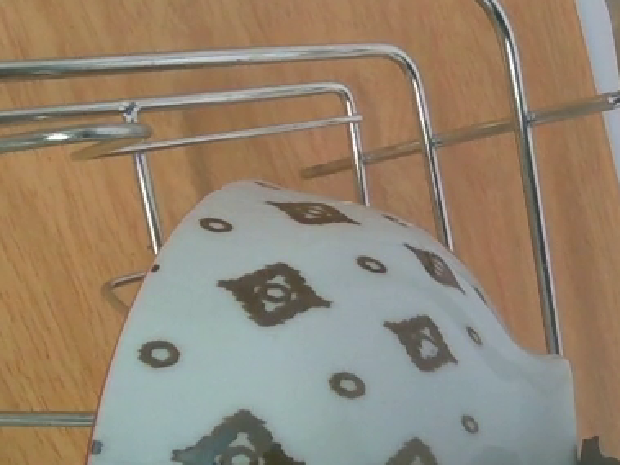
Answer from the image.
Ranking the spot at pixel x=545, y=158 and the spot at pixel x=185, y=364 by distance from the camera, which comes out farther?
the spot at pixel x=545, y=158
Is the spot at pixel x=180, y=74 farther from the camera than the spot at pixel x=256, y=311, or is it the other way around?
the spot at pixel x=180, y=74
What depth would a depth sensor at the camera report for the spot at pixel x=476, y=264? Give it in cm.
~24.4 cm
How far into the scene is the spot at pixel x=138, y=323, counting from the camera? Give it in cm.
~8.3 cm
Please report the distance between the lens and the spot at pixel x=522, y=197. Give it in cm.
~25.7 cm
